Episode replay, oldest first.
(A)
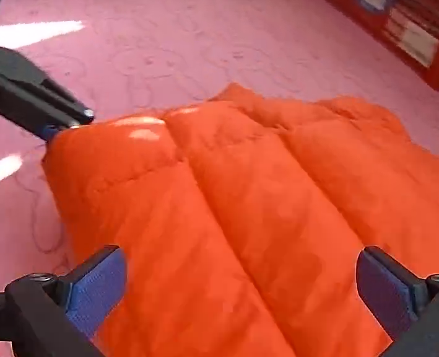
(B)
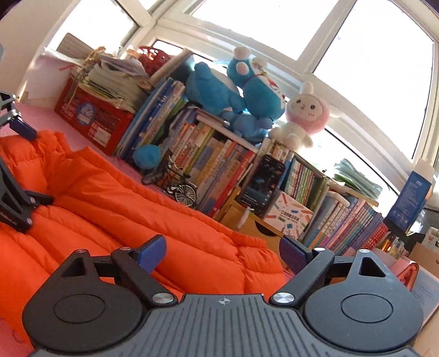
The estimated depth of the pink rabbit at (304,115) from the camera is 58.9 centimeters.
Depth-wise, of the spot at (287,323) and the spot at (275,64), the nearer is the spot at (287,323).
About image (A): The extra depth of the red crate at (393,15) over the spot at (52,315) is 51.9 centimeters.
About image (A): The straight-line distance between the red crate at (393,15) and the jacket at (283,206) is 49.1 centimeters.
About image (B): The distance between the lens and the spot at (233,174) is 55.3 centimeters.
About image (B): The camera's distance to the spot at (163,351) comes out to 3.5 centimeters.
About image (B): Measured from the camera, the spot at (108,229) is 17.1 centimeters away.
